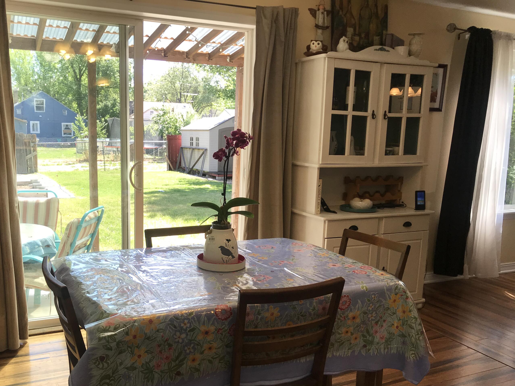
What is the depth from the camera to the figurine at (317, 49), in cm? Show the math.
Opposite edges: (303, 53), (327, 48)
Physical span across the view ≈ 16.8 cm
Span in pixels = √((327 − 303)² + (53 − 48)²) = 25 px
Focal length ≈ 490 px
Depth = focal length × physical span ÷ span in pixels = 490 × 16.8 ÷ 25 = 329.3 cm
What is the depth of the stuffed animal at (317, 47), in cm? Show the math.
Opposite edges: (303, 53), (327, 48)
Physical span across the view ≈ 16.8 cm
Span in pixels = √((327 − 303)² + (53 − 48)²) = 25 px
Depth = focal length × physical span ÷ span in pixels = 490 × 16.8 ÷ 25 = 329.3 cm
